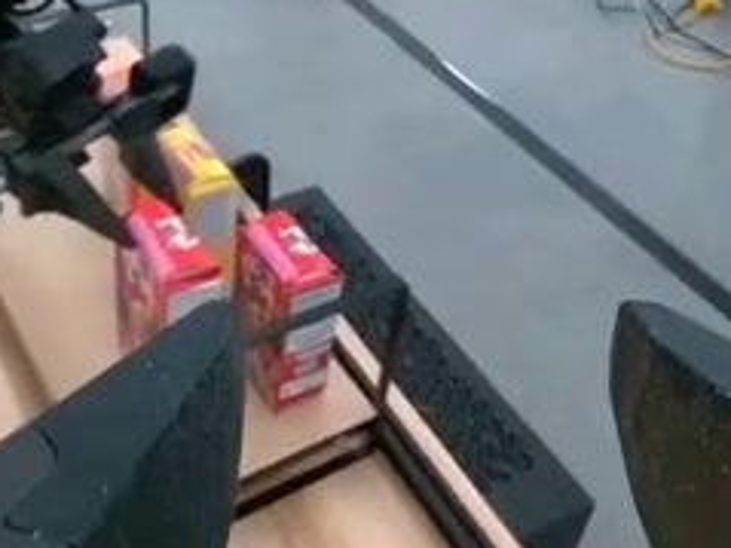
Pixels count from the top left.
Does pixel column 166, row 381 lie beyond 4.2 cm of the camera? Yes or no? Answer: Yes.
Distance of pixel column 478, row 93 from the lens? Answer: 268.8 cm.
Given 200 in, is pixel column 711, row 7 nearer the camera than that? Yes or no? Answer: Yes.
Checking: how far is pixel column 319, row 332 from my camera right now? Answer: 68.9 cm.
